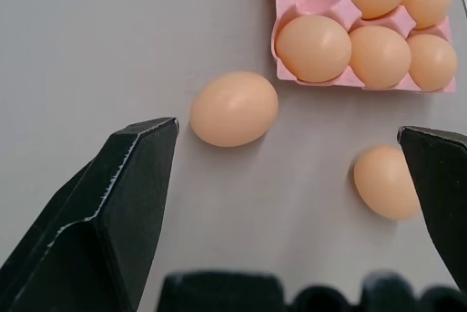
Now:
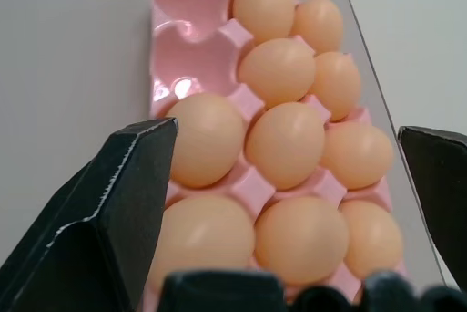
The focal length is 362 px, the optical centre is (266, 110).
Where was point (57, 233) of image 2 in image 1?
on the gripper
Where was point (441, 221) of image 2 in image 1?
on the gripper
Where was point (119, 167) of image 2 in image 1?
on the gripper
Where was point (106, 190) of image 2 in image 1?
on the gripper
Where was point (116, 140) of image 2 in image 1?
on the gripper
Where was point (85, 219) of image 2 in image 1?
on the gripper
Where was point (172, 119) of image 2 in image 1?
on the gripper
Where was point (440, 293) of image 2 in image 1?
on the gripper
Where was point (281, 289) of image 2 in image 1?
on the gripper
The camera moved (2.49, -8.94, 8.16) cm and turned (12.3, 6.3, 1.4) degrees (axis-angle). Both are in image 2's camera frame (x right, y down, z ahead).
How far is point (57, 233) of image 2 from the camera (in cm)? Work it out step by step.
In image 1: it moves with the camera, so can't triangulate
Depth ≈ 5.5 cm
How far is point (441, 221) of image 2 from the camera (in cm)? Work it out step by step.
In image 1: it moves with the camera, so can't triangulate
Depth ≈ 8.2 cm
